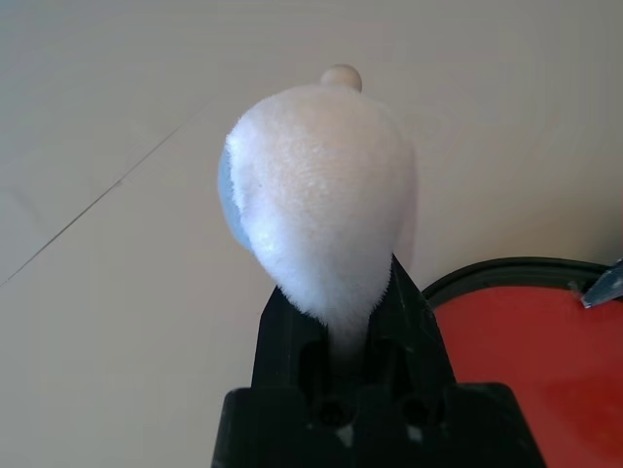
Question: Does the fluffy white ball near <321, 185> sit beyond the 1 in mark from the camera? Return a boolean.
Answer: true

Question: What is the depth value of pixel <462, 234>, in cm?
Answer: It's 22.3 cm away.

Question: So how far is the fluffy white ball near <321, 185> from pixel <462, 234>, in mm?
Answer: Around 163 mm, point to point.

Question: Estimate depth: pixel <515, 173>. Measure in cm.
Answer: Looks like 23.8 cm.

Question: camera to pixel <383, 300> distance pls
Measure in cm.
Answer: 9.3 cm, roughly.

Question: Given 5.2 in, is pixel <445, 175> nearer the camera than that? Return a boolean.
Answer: false

